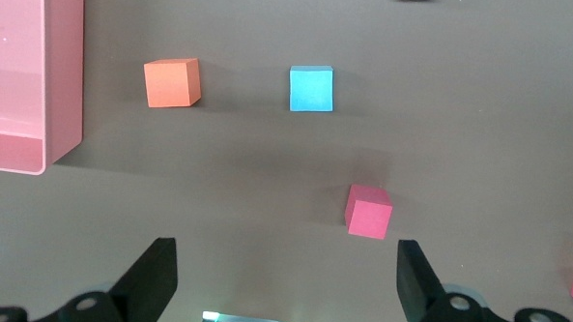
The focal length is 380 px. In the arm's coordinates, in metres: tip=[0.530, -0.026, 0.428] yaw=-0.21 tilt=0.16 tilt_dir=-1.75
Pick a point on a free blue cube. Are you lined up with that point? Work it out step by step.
Free blue cube: at (310, 80)
Going straight down, the gripper lands at: (303, 84)
Gap right in the picture ≈ 0.011 m
Gap up in the picture ≈ 0.005 m
Picture right, in the arm's axes = (cos(yaw), sin(yaw)) = (cos(-0.21), sin(-0.21)) = (0.978, -0.208)
Picture up, in the arm's axes = (-sin(yaw), cos(yaw)) = (0.208, 0.978)
Move = gap right × picture right + gap up × picture up = 0.011 × (0.978, -0.208) + 0.005 × (0.208, 0.978) = (0.012, 0.003) m
Target = tip + move = (0.530, -0.026) + (0.012, 0.003) = (0.542, -0.023) m
Distance to move = √(0.012² + 0.003²) = 0.012 m
Lined up (within 0.02 m)? 0.012 < 0.02, so yes
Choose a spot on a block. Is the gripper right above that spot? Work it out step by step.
Block: at (172, 78)
Going straight down, the gripper lands at: (303, 84)
Gap right in the picture ≈ -0.183 m
Gap up in the picture ≈ 0.013 m
Picture right, in the arm's axes = (cos(yaw), sin(yaw)) = (cos(-0.21), sin(-0.21)) = (0.978, -0.208)
Picture up, in the arm's axes = (-sin(yaw), cos(yaw)) = (0.208, 0.978)
Move = gap right × picture right + gap up × picture up = -0.183 × (0.978, -0.208) + 0.013 × (0.208, 0.978) = (-0.176, 0.051) m
Target = tip + move = (0.530, -0.026) + (-0.176, 0.051) = (0.354, 0.025) m
Distance to move = √((-0.176)² + 0.051²) = 0.183 m
Lined up (within 0.02 m)? 0.183 ≥ 0.02, so no
